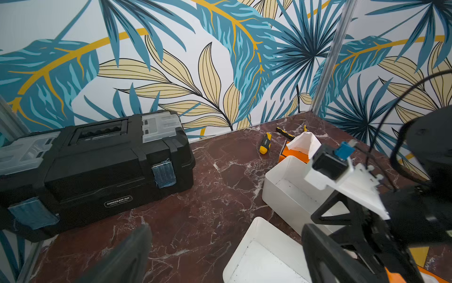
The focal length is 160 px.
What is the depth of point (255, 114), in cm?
79.0
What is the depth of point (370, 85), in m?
0.681
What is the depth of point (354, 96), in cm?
74.6
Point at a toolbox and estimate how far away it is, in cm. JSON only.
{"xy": [77, 174], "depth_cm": 32.2}
